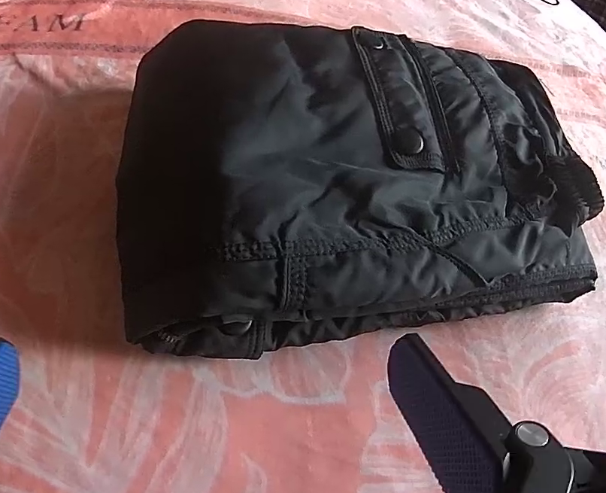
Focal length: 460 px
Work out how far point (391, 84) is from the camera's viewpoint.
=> roughly 11 in
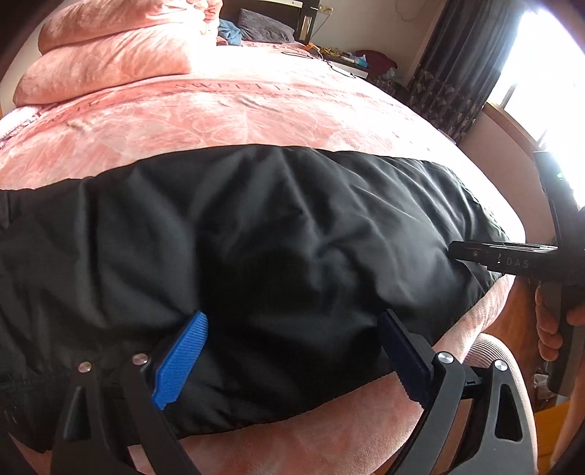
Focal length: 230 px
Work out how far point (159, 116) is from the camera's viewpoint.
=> roughly 9 in
